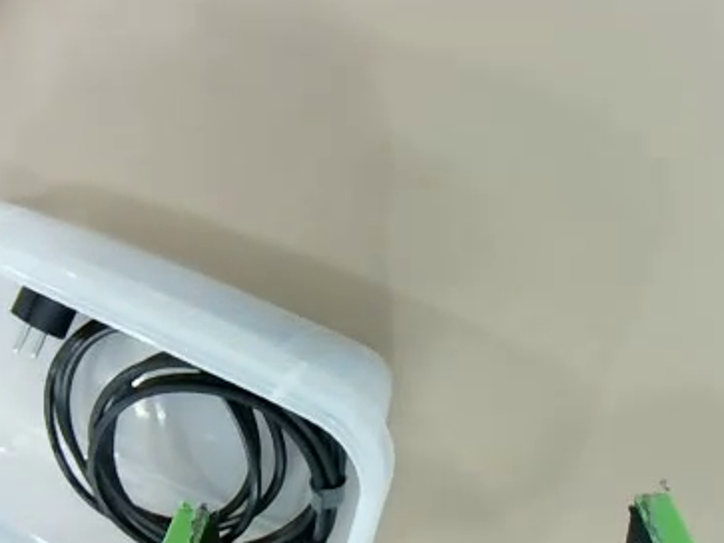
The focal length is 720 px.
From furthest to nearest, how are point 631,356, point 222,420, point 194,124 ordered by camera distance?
point 222,420
point 194,124
point 631,356

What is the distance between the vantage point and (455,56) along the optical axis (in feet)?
1.117

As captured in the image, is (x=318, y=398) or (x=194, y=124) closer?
(x=318, y=398)

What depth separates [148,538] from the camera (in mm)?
401

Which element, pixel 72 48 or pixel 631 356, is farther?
pixel 72 48

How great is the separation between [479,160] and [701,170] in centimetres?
10.9

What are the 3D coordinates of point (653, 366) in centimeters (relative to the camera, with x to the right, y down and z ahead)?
(15.0, 4.8, 35.1)

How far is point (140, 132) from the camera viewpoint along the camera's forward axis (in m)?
0.393

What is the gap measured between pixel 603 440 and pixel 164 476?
0.885 ft

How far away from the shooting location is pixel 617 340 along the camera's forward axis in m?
0.353

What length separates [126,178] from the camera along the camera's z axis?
402 mm

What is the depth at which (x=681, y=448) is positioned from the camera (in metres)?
0.357

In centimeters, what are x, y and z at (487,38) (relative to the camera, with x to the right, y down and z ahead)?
(5.9, -11.3, 33.5)

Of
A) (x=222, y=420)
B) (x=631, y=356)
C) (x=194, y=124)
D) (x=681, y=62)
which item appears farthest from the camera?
(x=222, y=420)

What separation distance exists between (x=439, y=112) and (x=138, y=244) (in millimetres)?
189

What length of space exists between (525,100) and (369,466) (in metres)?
0.186

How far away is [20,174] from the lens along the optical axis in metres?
0.422

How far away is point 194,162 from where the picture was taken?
15.30 inches

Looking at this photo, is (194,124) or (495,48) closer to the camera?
(495,48)

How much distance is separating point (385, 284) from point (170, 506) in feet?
0.685

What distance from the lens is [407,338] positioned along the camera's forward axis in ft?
1.252

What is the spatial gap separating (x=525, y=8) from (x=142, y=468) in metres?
0.353

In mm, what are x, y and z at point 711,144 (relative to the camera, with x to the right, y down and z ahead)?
(167, -64, 318)
